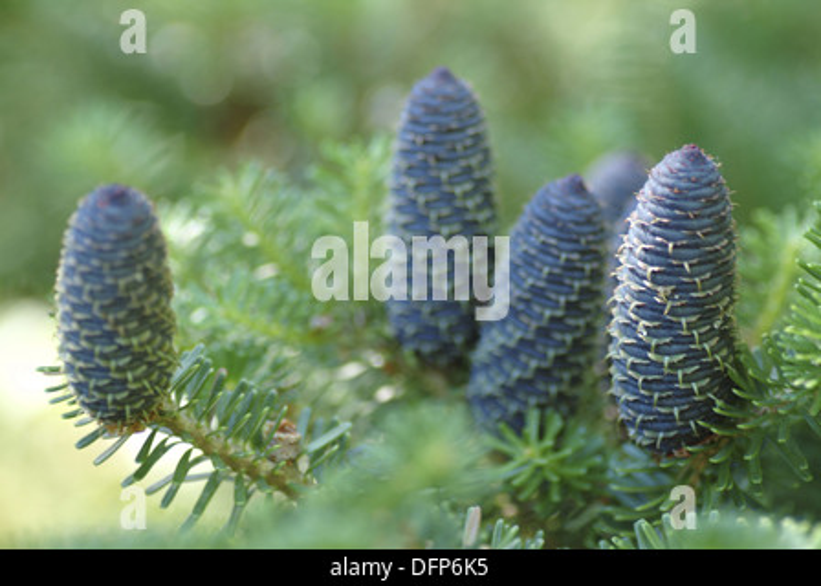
Is the blue fir cone seen at (675, 306) in excess of 50 centimeters from the lens?
a) Yes b) No
Answer: b
What's the distance to the point at (471, 244) from the camera position?
a) 15.9 centimeters b) 65.9 centimeters c) 32.4 centimeters
Answer: c
Which is nearer to us in this shot, the point at (336, 281) or the point at (662, 363)?
a) the point at (662, 363) b) the point at (336, 281)
Answer: a
Distance of the point at (129, 202) from the lens?
a) 12.4 centimeters b) 25.5 centimeters c) 52.4 centimeters d) 107.4 centimeters
Answer: b
Distance from the point at (471, 244) to the blue fir cone seen at (675, 306)?
a) 4.0 centimeters b) 6.8 centimeters
Answer: b
How far is the point at (662, 363) to the point at (129, 202)?
a) 7.2 centimeters b) 2.9 centimeters c) 4.6 centimeters d) 11.4 centimeters
Answer: d
